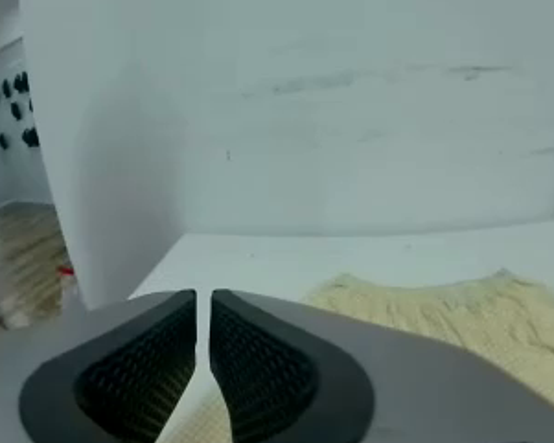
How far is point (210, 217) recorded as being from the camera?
58.8 centimetres

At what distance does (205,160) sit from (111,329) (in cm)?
49.6

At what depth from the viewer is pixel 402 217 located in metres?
0.54

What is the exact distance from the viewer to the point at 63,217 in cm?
66.2

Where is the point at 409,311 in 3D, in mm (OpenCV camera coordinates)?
(178, 124, 381)

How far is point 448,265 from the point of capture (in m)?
0.45

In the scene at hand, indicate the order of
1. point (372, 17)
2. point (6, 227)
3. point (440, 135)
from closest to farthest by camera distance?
point (372, 17)
point (440, 135)
point (6, 227)

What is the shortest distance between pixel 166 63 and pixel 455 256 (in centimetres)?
63.8

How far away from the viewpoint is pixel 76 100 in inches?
19.87

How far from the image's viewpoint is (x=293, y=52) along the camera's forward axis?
0.43m

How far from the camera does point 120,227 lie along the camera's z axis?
0.64m

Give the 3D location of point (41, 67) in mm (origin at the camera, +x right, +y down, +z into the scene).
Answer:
(-604, -380, 472)

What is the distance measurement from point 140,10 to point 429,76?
0.58 m

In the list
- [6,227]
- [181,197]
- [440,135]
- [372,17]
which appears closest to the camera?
[372,17]

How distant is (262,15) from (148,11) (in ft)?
0.80

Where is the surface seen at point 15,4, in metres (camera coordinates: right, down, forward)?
(-2.834, -2.308, 1.547)

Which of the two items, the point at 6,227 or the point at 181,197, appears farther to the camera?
the point at 6,227

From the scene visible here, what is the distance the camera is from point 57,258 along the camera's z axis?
197.2 cm

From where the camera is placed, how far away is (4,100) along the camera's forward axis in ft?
7.85

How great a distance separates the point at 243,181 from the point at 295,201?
10.8 centimetres

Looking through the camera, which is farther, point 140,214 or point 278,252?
point 140,214

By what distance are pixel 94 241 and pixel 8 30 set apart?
3622 mm

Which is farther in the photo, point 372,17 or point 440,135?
point 440,135
